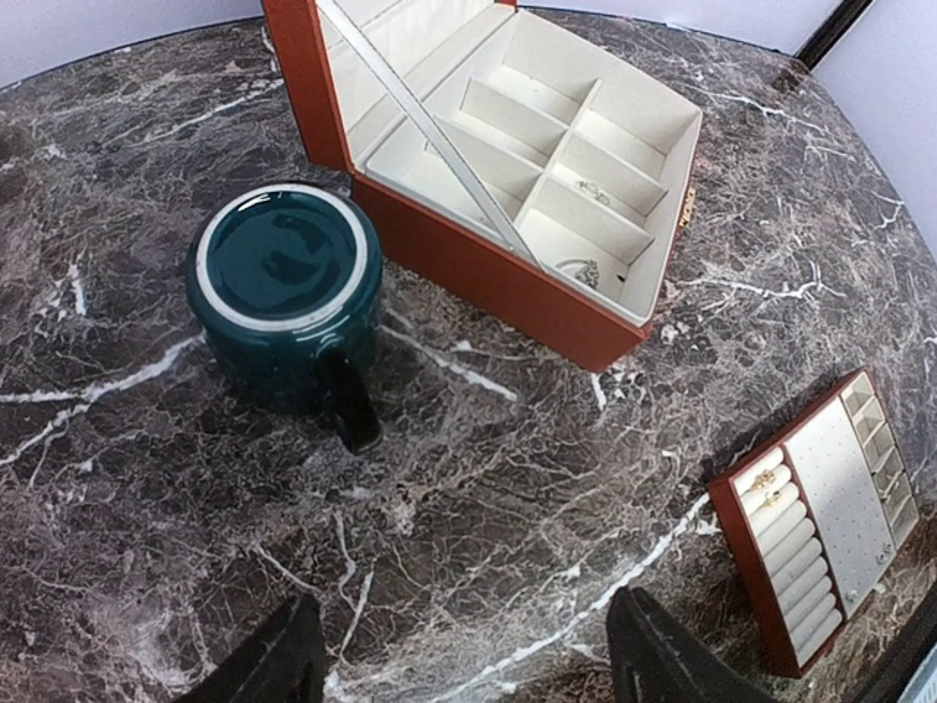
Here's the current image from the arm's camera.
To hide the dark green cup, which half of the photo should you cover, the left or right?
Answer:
left
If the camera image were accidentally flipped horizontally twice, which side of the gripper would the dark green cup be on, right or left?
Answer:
left
